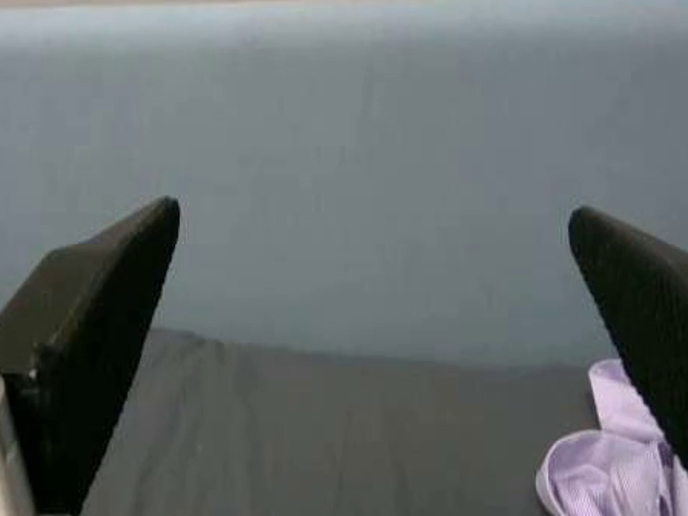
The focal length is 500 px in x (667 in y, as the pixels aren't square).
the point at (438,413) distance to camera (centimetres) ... 60
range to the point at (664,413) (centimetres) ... 10
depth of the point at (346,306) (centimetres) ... 74
